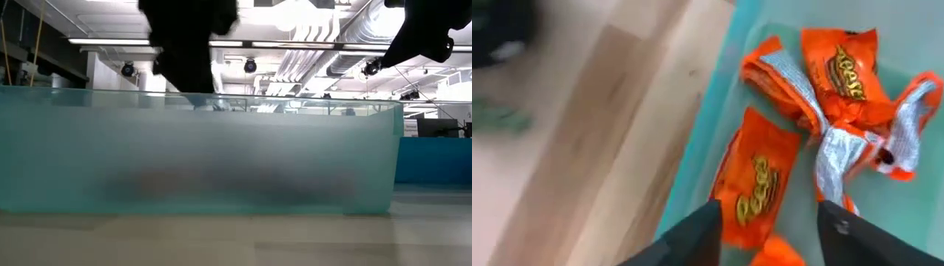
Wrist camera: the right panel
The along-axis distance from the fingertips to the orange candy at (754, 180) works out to 0.059 m.
